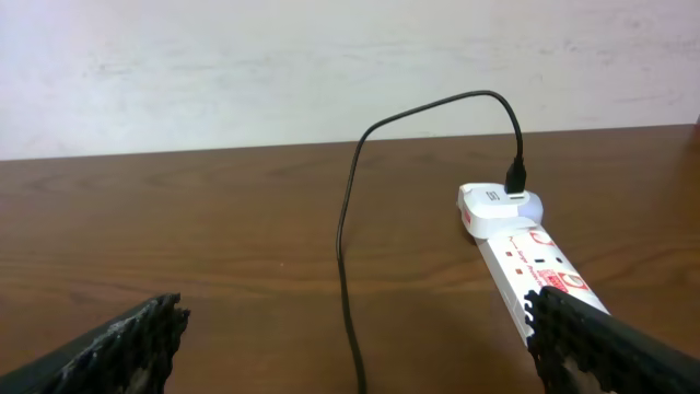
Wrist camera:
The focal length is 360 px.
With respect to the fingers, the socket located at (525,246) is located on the right.
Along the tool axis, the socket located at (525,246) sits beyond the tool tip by 0.20m.
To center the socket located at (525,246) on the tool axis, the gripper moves 0.16m right and 0.10m down.
